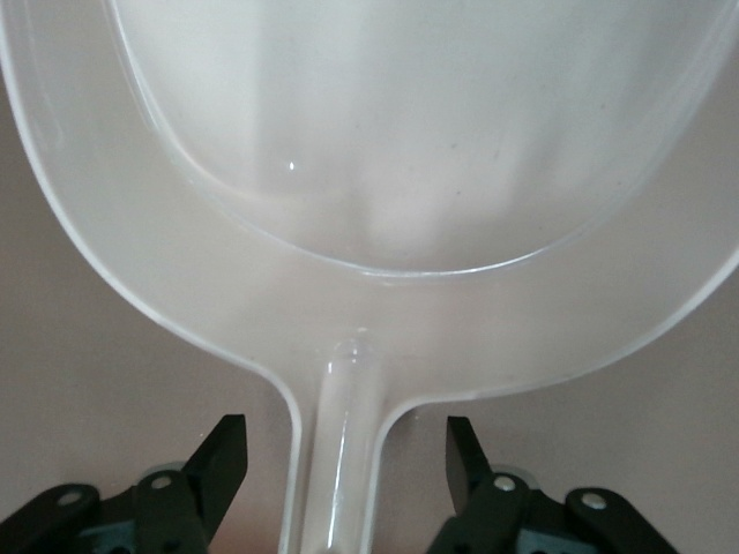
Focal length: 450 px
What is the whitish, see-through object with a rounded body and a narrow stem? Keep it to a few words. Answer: A translucent plastic pan-shaped object
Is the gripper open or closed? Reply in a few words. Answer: It is open
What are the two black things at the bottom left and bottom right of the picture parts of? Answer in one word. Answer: Gripper
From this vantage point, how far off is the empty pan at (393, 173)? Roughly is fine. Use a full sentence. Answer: The distance between the lens and the empty pan at (393, 173) is 7 inches.
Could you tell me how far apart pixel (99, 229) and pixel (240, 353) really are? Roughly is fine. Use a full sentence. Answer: The distance from pixel (99, 229) to pixel (240, 353) is 2 inches.
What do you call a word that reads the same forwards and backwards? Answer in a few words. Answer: A palindrome
